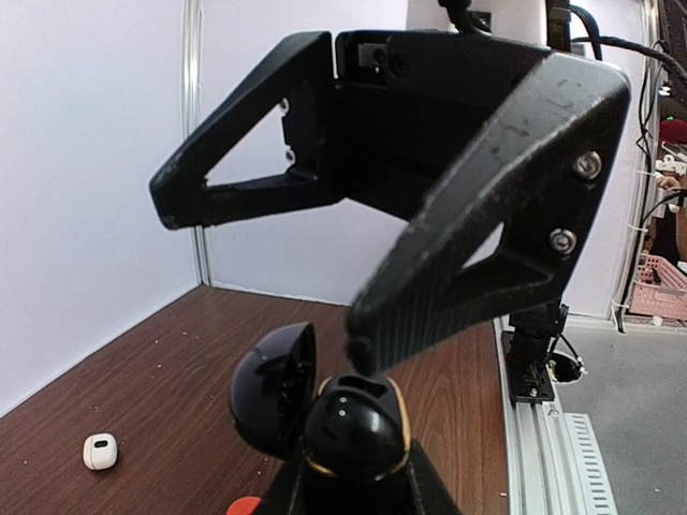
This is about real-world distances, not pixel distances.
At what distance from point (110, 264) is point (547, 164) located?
2.529 feet

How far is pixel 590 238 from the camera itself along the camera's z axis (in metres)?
0.630

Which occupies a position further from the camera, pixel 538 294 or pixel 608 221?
pixel 608 221

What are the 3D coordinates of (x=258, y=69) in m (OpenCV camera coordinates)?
(-0.029, -0.062, 0.098)

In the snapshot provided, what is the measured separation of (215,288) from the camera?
2.792ft

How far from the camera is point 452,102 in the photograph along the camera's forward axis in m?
0.094

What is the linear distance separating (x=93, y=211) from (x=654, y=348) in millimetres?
1137

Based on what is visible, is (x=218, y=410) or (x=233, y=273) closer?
(x=218, y=410)

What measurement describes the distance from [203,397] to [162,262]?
1.405 ft

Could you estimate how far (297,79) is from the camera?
102 mm

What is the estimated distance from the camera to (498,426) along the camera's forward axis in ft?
1.373

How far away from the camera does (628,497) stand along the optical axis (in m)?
0.270

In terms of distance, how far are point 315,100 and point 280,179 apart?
0.030 metres

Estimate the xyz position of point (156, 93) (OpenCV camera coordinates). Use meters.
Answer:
(-0.446, -0.397, 0.672)

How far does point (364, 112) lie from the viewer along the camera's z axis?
121mm

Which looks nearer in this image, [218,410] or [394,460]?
[394,460]

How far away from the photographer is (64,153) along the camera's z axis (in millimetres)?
483
